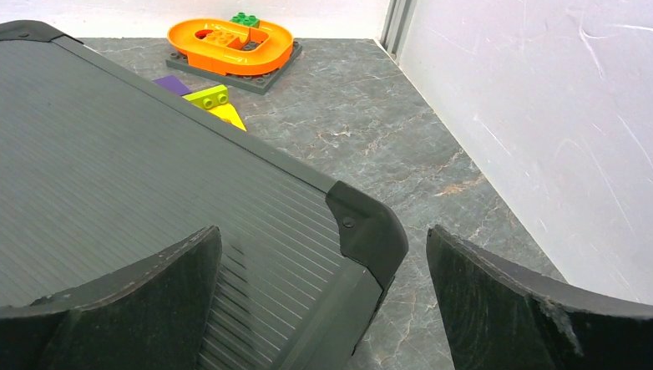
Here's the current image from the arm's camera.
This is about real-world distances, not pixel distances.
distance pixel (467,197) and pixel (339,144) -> Approximately 13.8 centimetres
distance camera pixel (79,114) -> Approximately 21.1 centimetres
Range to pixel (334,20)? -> Approximately 55.7 centimetres
